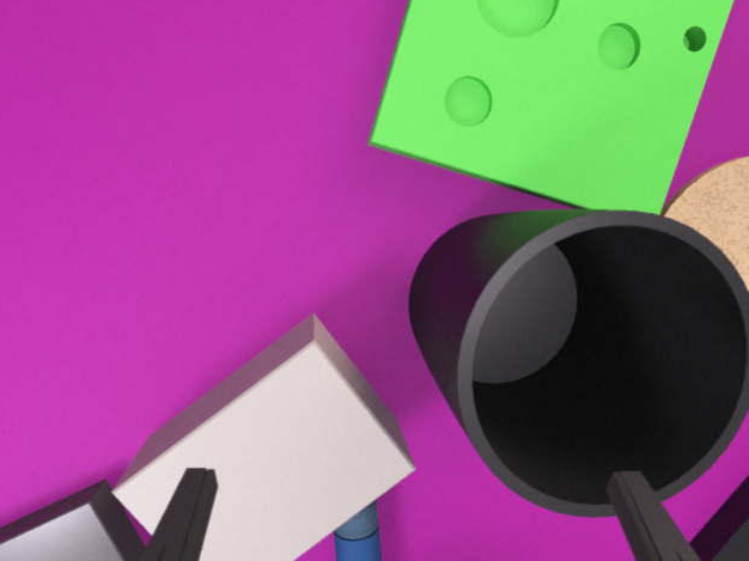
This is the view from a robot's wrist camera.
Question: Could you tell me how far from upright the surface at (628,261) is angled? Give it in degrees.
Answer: 2

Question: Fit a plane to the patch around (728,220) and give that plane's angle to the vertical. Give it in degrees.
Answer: 90

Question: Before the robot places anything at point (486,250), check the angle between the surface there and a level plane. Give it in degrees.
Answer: 89

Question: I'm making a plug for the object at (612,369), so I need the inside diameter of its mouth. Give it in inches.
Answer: 2.7

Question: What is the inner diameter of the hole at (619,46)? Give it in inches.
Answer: 0.6

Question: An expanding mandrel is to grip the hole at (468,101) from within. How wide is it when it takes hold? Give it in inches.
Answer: 0.7

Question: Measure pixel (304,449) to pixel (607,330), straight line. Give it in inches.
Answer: 4.4

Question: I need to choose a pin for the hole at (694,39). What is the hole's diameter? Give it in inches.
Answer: 0.3

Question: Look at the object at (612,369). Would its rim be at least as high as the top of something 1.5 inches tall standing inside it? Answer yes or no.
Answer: Yes.

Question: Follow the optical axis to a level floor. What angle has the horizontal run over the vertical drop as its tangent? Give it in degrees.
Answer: 11

